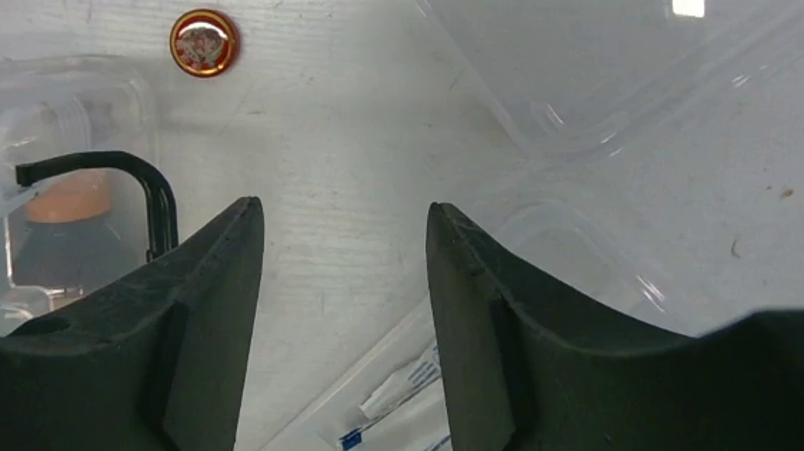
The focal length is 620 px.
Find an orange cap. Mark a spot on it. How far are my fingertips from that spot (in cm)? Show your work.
Where the fingertips would meet: at (342, 213), depth ≈ 14.9 cm
Orange cap: at (76, 199), depth ≈ 21.9 cm
Ahead = object depth − fingertip depth = 21.9 − 14.9 = 7.0 cm
Right of the fingertips ≈ -9.6 cm
Down from the fingertips ≈ 0.4 cm
Total distance = √(ahead² + right² + down²) = √(7.0² + (-9.6)² + 0.4²) = 11.9 cm
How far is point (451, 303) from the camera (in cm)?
11.3
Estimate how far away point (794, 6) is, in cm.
22.8
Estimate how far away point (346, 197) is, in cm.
24.9
